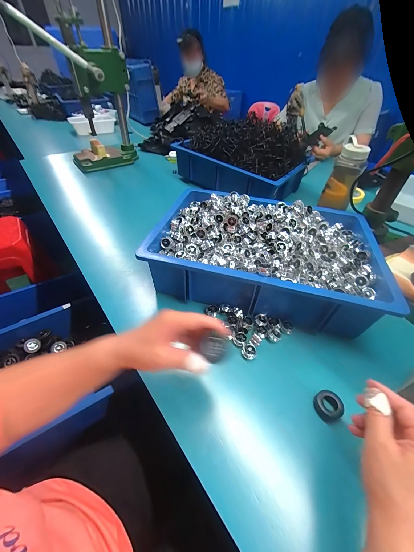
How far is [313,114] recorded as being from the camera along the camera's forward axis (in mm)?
1383

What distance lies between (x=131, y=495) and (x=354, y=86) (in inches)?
74.03

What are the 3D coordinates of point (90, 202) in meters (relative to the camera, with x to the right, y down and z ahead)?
(-0.677, -0.428, 1.324)

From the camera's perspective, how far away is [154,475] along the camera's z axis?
0.45 metres

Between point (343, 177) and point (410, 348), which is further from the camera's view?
point (343, 177)

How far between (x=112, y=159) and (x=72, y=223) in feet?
2.14

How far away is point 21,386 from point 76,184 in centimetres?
130.5

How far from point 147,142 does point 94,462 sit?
4.559 feet

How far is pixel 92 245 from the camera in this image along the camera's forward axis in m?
1.56

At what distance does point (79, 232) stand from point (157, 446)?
144.6cm

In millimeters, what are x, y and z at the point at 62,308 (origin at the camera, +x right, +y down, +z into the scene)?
(-419, 93, 663)

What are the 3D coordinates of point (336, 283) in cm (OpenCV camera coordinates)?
(24.3, 1.5, 43.0)

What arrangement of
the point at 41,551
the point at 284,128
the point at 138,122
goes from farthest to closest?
the point at 138,122 → the point at 284,128 → the point at 41,551

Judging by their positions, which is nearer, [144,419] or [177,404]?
[177,404]

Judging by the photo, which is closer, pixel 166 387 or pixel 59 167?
pixel 166 387

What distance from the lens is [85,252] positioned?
5.203 feet

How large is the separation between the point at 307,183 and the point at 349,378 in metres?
0.87

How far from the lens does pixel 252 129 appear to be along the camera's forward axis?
0.85 metres

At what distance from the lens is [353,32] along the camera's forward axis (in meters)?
1.15

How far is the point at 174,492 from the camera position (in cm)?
43.7

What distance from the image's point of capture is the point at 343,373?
411 millimetres

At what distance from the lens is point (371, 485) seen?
21.3cm

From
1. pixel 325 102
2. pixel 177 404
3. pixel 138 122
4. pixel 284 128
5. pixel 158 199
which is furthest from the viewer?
pixel 138 122
